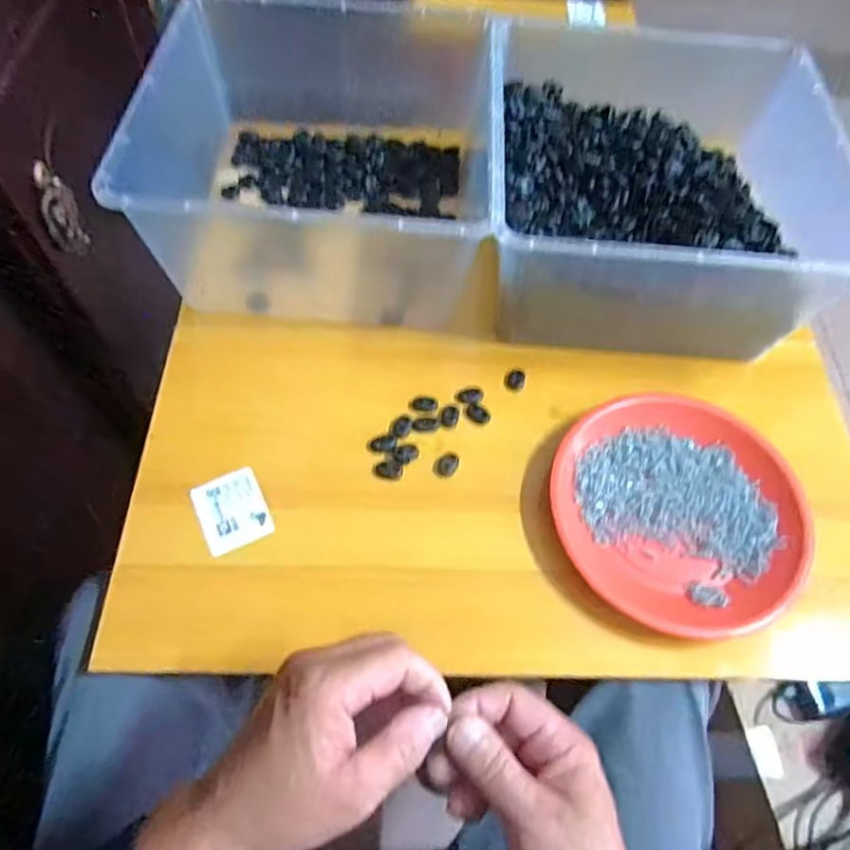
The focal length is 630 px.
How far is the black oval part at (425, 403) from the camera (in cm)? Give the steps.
Edges: (409, 404), (438, 404)
Actual span ~ 2.5 cm
Span in the image = 438 - 409 = 29 px
Depth = focal length * actual span / span in the image = 630 * 2.5 / 29 = 54.3 cm
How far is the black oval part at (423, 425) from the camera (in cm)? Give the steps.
Edges: (412, 425), (438, 425)
Actual span ~ 2.2 cm
Span in the image = 438 - 412 = 26 px
Depth = focal length * actual span / span in the image = 630 * 2.2 / 26 = 53.3 cm
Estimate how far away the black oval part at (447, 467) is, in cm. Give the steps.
Edges: (433, 465), (459, 465)
Actual span ~ 2.1 cm
Span in the image = 459 - 433 = 26 px
Depth = focal length * actual span / span in the image = 630 * 2.1 / 26 = 50.9 cm
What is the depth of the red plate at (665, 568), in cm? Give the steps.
Edges: (551, 516), (811, 516)
Actual span ~ 20.4 cm
Span in the image = 811 - 551 = 260 px
Depth = focal length * actual span / span in the image = 630 * 20.4 / 260 = 49.4 cm
